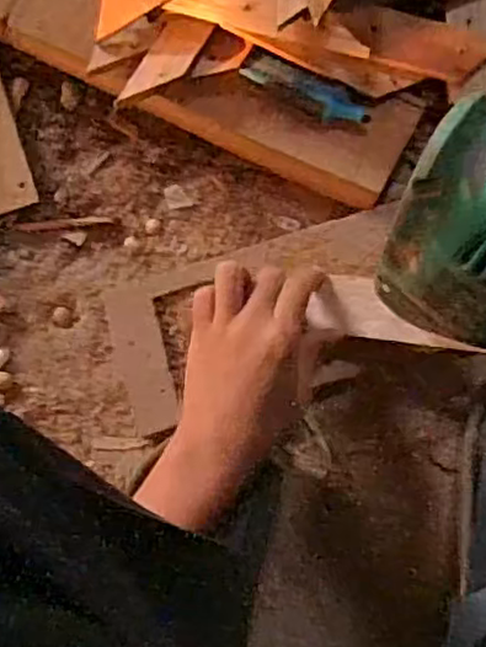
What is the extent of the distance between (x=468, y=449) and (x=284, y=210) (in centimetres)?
20.0

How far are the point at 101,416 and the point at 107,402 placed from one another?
1.0 cm

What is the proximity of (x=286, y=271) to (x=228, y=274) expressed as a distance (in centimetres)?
4.0

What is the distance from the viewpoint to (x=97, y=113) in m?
0.542

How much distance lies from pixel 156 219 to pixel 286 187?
0.094 metres

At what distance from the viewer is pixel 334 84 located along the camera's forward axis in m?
0.496

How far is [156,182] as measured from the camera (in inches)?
21.22

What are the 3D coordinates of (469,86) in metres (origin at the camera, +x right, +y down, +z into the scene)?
(0.152, -0.160, 0.518)

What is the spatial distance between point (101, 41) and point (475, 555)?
1.317 ft

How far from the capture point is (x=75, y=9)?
519 mm

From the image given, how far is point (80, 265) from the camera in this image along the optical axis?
1.734ft

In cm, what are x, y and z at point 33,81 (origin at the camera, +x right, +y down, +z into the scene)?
(-15.4, -17.7, 54.2)

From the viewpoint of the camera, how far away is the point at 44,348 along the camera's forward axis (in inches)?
20.55

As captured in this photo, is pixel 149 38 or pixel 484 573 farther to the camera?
pixel 149 38

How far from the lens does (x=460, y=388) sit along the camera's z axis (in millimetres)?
494

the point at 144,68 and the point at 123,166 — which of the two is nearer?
the point at 144,68

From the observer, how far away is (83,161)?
21.39 inches

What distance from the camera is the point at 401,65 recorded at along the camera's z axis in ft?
1.639

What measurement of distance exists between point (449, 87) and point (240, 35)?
5.64 inches

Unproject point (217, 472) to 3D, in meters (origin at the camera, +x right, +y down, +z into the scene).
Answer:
(-0.014, 0.080, 0.405)
